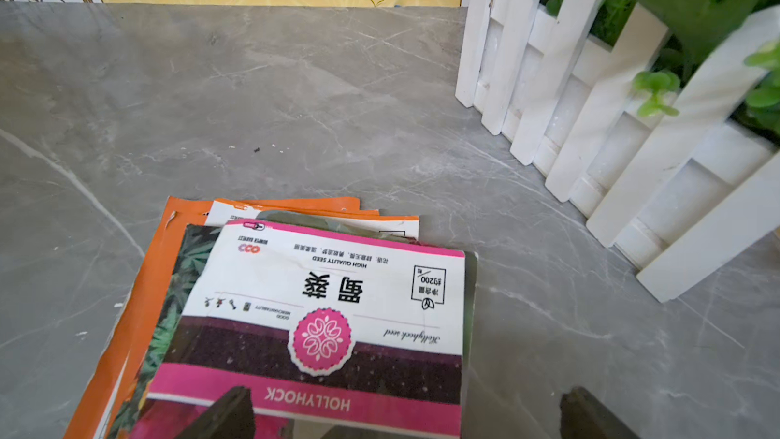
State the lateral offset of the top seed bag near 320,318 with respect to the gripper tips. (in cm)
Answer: 3.6 to the left
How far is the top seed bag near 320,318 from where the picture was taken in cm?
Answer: 14.2
